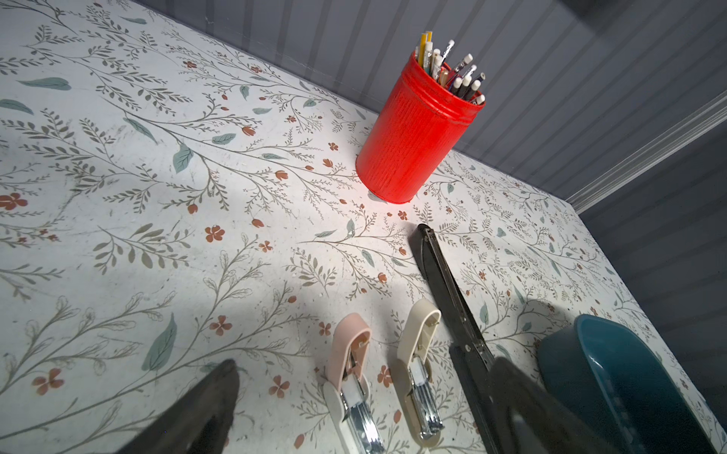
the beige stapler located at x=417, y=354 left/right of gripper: right
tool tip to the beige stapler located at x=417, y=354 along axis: 91 millimeters
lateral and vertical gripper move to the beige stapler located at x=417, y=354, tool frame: 48 millimeters to the right and 105 millimeters down
